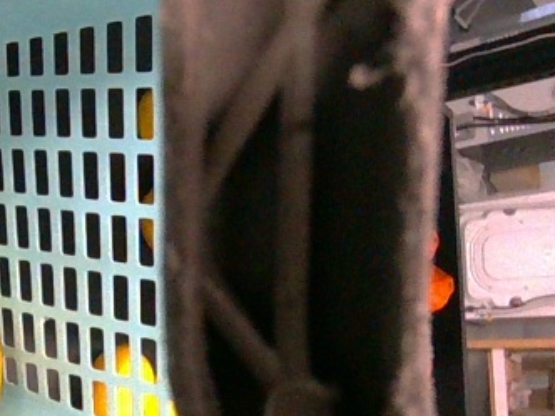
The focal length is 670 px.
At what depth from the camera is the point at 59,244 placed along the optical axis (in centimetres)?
29.6

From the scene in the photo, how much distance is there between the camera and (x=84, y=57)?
0.900 ft

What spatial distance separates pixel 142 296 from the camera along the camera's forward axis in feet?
0.915

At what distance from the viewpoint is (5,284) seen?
318 millimetres

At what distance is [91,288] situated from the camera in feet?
0.957

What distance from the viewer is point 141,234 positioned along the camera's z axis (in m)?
0.274

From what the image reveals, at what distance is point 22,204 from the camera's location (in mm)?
303

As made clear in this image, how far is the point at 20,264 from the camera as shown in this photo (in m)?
0.312

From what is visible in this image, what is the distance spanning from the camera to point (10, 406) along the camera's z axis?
1.046ft
